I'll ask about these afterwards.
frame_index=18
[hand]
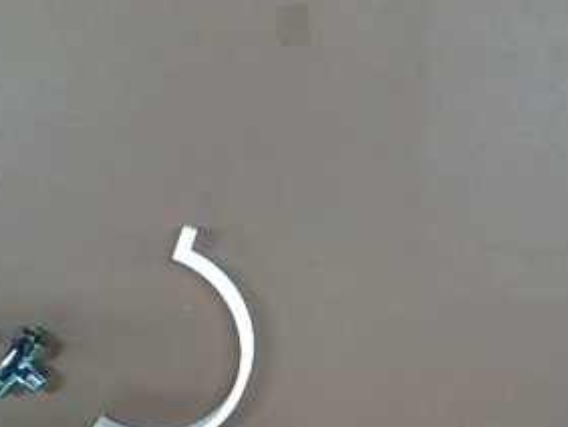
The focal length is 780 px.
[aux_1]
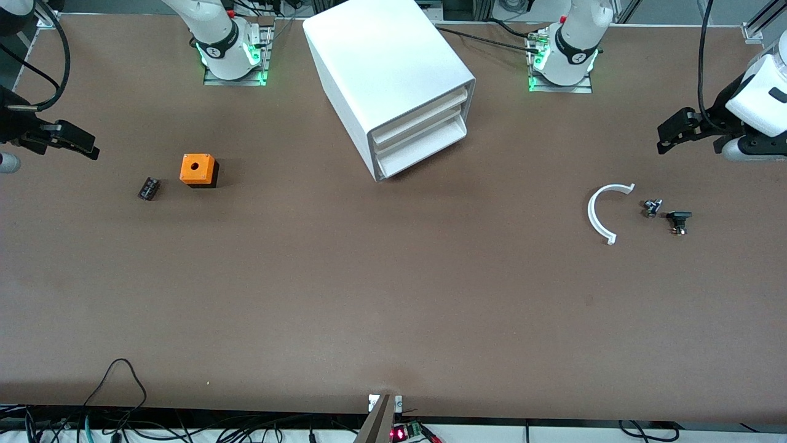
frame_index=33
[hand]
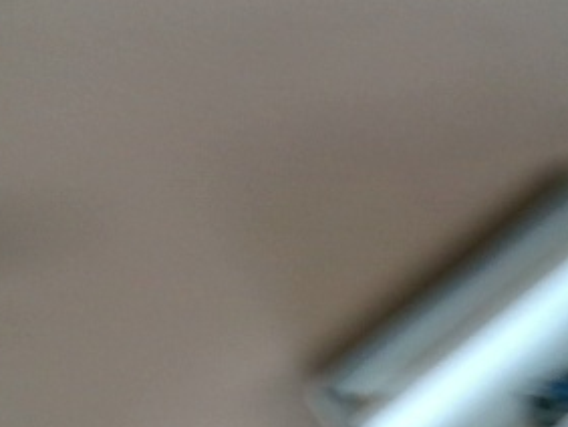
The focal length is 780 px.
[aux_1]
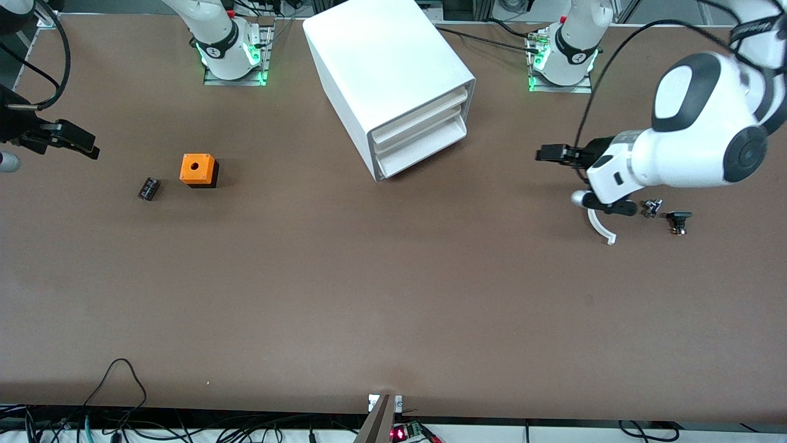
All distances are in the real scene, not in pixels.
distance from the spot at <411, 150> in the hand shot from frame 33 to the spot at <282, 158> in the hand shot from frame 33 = 8.7cm
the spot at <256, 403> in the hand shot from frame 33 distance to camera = 53.4cm
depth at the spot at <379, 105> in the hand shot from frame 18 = 58.2cm
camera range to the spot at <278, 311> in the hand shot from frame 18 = 59.4cm
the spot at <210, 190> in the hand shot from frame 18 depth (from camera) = 59.1cm
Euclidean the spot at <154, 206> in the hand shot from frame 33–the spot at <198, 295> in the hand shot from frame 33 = 6.8cm
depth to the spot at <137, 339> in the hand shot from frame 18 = 60.0cm
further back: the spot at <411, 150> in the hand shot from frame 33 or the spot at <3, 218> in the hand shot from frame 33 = The spot at <411, 150> in the hand shot from frame 33
